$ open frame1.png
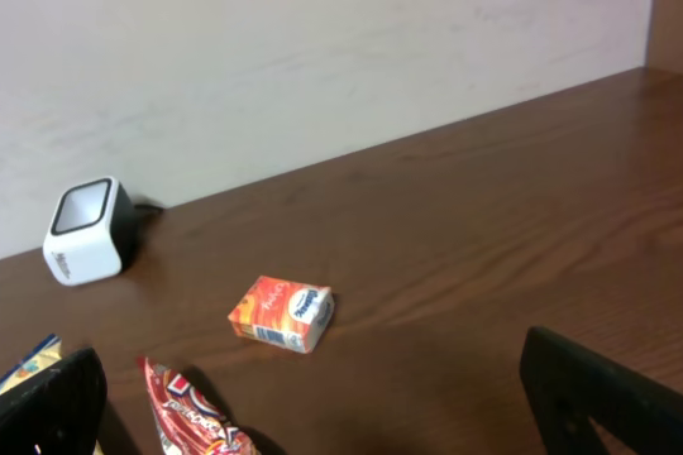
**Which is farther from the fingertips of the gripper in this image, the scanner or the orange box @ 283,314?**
the scanner

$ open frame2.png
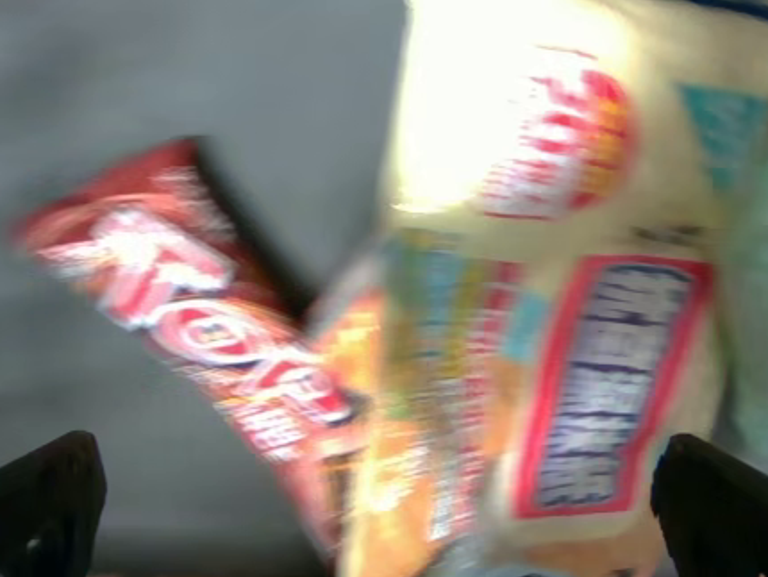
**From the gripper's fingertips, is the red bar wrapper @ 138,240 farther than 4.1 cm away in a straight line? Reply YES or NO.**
YES

